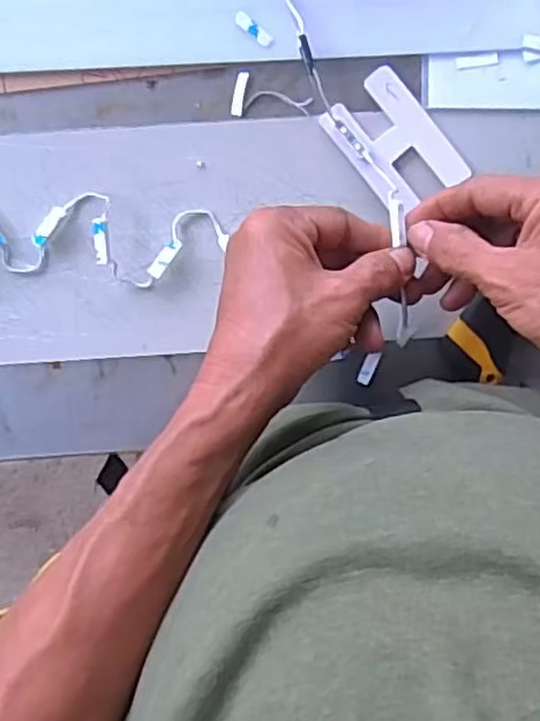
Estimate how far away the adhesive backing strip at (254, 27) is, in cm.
41.8
